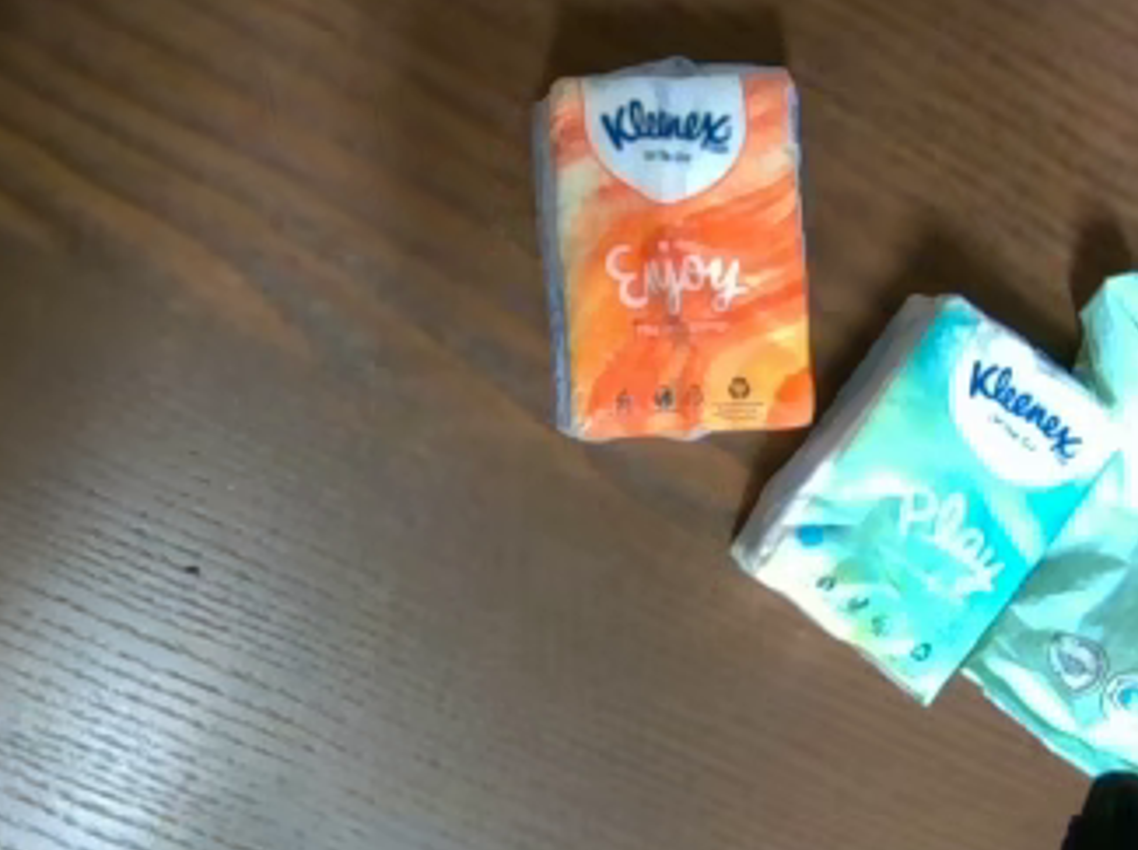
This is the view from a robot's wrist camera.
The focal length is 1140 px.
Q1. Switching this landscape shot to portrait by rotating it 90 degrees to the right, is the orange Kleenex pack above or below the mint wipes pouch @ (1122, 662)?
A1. Above

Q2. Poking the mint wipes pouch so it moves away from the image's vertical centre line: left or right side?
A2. Left

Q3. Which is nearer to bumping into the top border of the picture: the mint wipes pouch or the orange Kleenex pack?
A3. The orange Kleenex pack

